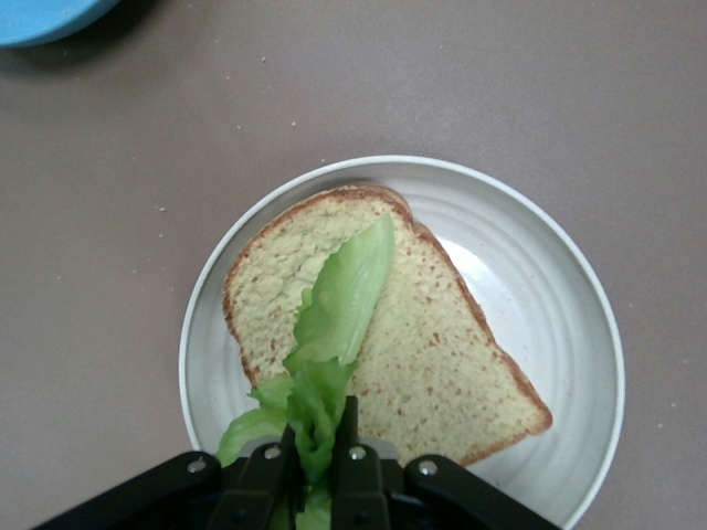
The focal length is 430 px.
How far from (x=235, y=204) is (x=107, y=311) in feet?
0.317

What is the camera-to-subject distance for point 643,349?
201 millimetres

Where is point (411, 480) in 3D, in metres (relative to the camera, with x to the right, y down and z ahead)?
(0.014, 0.053, 0.106)

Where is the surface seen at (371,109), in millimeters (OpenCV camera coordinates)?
(8, -80, 217)

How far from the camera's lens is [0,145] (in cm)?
24.7

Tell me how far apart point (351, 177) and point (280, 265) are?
0.171 feet

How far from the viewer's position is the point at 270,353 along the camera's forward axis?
200mm

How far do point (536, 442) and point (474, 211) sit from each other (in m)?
0.111

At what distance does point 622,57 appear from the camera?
0.656 feet

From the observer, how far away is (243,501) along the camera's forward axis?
3.60 inches

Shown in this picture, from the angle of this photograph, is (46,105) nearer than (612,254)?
No

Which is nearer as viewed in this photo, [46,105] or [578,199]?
[578,199]

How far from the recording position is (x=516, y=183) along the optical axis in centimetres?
20.8

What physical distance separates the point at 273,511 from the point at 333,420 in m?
0.045

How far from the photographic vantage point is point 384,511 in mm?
89

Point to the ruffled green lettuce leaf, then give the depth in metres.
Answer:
(331, 331), 0.162 metres

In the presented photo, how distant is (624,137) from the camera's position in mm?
201
